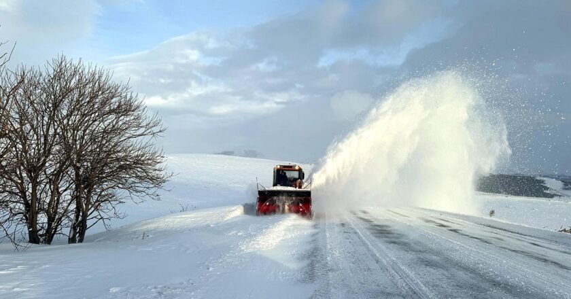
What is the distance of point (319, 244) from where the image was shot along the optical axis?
7.98 m

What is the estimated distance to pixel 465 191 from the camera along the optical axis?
27719 mm

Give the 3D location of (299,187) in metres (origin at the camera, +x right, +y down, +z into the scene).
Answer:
(0.71, 1.93, 16.44)

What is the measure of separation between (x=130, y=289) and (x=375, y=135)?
889 inches

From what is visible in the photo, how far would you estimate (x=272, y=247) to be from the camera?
24.6 feet

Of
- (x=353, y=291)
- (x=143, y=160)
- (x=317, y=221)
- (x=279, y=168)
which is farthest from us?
(x=279, y=168)

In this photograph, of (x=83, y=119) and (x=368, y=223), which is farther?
(x=368, y=223)

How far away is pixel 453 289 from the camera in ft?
15.0

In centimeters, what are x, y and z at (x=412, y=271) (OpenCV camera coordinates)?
(215, 207, 545)

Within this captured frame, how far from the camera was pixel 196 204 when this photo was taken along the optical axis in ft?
81.7

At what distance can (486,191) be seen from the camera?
76.2m

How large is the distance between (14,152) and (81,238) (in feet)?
13.3

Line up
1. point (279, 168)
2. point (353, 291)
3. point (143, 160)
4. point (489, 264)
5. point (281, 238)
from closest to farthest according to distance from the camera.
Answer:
point (353, 291) < point (489, 264) < point (281, 238) < point (143, 160) < point (279, 168)

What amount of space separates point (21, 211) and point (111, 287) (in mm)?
6647

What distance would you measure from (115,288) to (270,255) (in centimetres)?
305

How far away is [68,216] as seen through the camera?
33.4 feet

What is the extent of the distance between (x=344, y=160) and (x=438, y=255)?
16.3 m

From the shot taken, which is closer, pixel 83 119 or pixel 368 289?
pixel 368 289

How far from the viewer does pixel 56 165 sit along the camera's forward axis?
922cm

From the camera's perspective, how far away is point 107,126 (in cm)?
1004

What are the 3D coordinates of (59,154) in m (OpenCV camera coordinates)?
(-6.47, 0.15, 9.18)

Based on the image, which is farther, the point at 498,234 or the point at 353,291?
the point at 498,234

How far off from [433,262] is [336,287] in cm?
248
